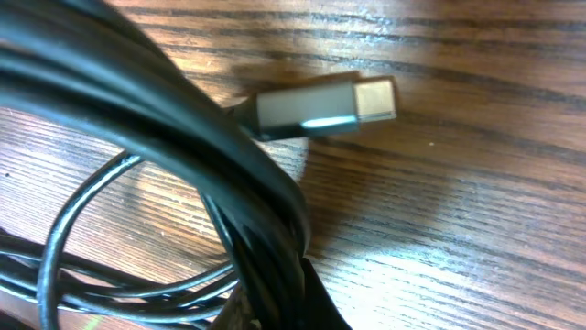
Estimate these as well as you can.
Where along the depth axis is the spot at pixel 431,171, counting from the camera?
[a] 3 cm
[b] 7 cm

b

the camera and the spot at pixel 179,299 less than 20 cm apart?
[a] No
[b] Yes

b

Farther one, the spot at pixel 523,208 or the spot at pixel 92,201?
[a] the spot at pixel 523,208
[b] the spot at pixel 92,201

b

